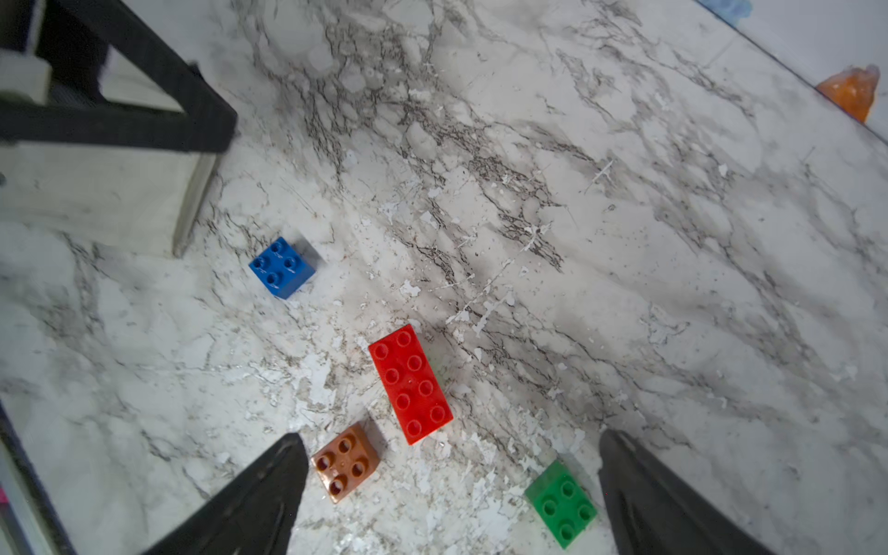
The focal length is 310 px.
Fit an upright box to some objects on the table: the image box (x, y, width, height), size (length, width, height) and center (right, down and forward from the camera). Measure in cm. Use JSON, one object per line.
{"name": "green toy brick", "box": [525, 460, 72, 89], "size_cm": [3.3, 3.0, 2.3], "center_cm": [7.6, 13.9, 20.8]}
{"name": "blue toy brick", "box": [250, 238, 65, 61], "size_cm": [3.3, 3.1, 2.4], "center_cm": [-12.3, -0.5, 24.1]}

